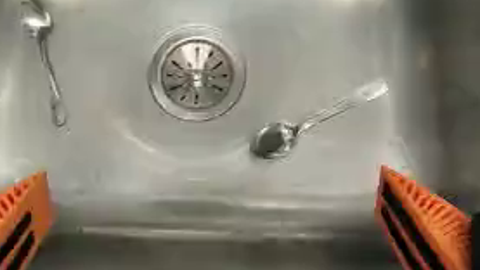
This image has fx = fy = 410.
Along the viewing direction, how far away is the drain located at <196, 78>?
approx. 0.484m

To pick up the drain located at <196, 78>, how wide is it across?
approx. 0.101m

